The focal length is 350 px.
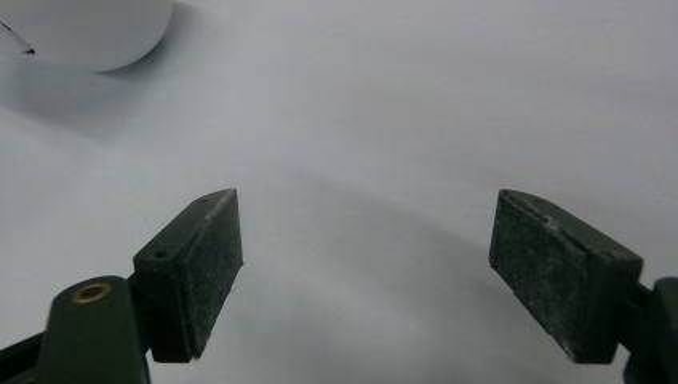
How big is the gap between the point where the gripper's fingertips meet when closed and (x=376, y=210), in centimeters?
1.8

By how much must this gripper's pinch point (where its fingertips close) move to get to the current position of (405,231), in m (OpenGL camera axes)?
(0.015, -0.008, -0.012)

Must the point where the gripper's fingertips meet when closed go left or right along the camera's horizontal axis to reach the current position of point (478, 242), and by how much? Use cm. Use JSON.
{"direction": "right", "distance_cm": 3.9}

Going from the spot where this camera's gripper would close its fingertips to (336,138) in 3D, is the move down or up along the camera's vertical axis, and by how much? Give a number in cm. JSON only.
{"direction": "up", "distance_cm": 2.9}

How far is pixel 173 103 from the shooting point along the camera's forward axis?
17.0cm

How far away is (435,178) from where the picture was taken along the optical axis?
0.129 meters

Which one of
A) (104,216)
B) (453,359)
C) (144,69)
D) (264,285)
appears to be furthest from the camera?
(144,69)

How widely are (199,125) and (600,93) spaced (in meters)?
0.166

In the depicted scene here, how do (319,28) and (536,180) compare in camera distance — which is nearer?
(536,180)

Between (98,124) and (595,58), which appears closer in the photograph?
(595,58)

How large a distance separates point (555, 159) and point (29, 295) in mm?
216

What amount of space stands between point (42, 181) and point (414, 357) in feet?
0.619

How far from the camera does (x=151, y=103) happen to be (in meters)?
0.174

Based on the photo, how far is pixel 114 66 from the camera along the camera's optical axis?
16.0cm

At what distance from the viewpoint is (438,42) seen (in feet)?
0.497

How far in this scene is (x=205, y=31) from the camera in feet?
0.608

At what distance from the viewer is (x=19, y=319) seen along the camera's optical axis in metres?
0.143

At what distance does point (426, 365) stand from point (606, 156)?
9.4 centimetres

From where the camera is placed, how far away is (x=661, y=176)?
4.48 inches

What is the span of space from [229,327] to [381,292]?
5.6 cm

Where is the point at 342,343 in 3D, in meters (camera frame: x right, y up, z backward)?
(0.002, -0.050, -0.115)

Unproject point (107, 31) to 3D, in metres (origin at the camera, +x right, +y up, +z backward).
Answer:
(-0.097, 0.068, -0.145)

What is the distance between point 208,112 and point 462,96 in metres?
0.114

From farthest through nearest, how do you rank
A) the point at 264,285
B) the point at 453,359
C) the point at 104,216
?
the point at 104,216
the point at 264,285
the point at 453,359

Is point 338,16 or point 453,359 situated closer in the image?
point 453,359

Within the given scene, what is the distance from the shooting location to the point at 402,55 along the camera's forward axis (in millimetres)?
153

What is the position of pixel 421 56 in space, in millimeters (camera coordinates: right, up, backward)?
(36, 58, -150)
